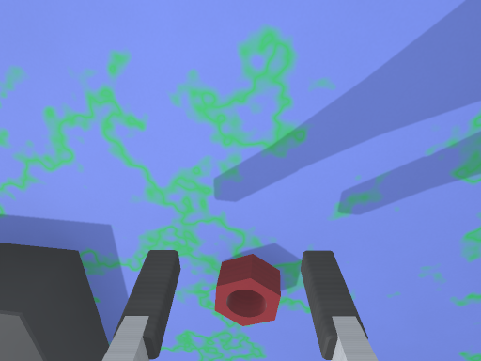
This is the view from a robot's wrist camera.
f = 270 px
Question: how far to strafe and how far to raise or lower to aim at the nut
Answer in mm.
Answer: right: 3, down: 41

Question: Please tell me if, in the camera image, the end effector must shift up or down to be aimed at the point at (366,117).
Answer: up

Question: How should I move — left/right, up/down — so the gripper aims at the point at (257,4)? Answer in mm.
Answer: right: 5, up: 72

Question: If the gripper were to line up with the point at (366,117), would it shift left or right?
Answer: right

Question: Left or right: where is the point at (45,220) relative to the jaws?
Answer: left

Question: Advance the TCP 40 millimetres along its approach direction: would it remain short of the nut? True or false?
Answer: False.

